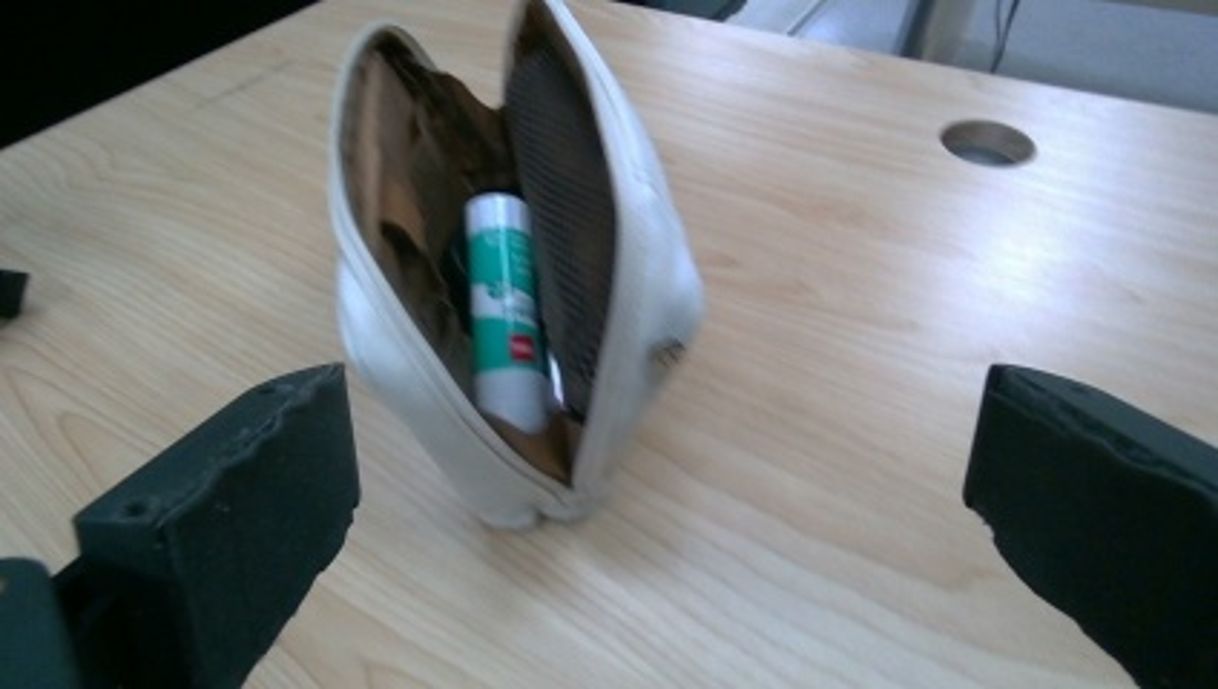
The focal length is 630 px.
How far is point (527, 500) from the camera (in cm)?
20.6
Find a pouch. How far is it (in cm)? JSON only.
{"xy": [429, 150], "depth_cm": 28.4}
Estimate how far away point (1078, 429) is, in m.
0.069
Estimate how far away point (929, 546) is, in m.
0.206
